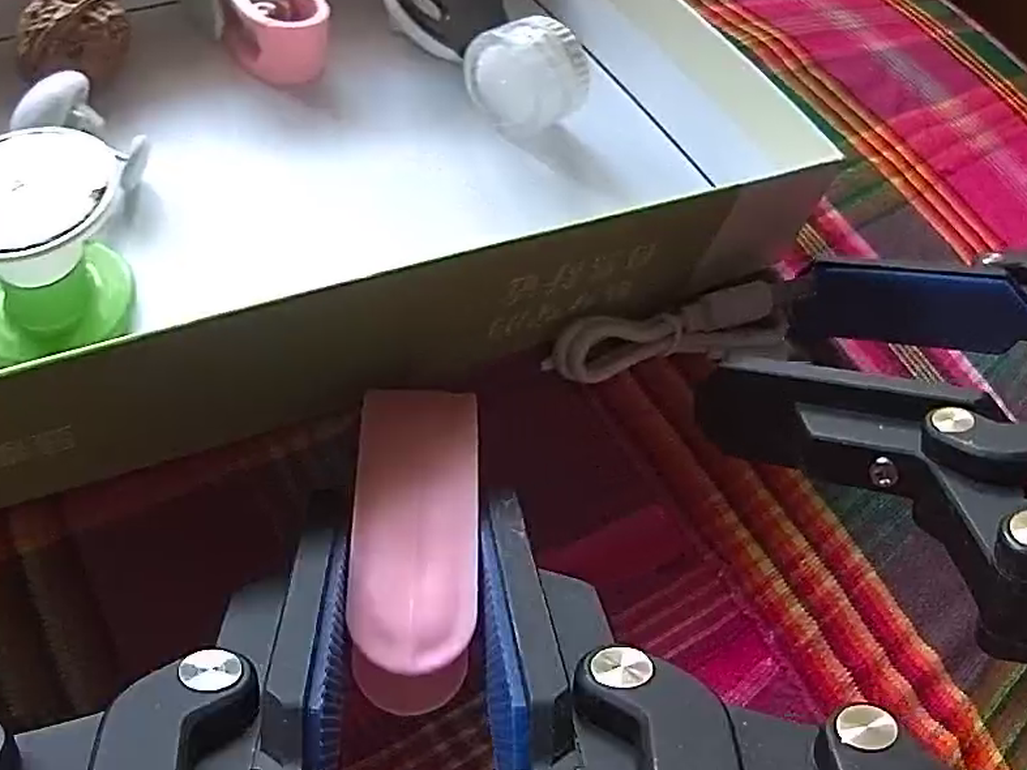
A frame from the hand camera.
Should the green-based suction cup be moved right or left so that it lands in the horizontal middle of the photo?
Right

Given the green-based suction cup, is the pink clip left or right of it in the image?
Right

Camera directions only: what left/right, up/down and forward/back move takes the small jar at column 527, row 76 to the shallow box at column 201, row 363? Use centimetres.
Left: 5.7cm; down: 6.2cm; back: 7.0cm

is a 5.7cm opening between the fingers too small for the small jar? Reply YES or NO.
NO

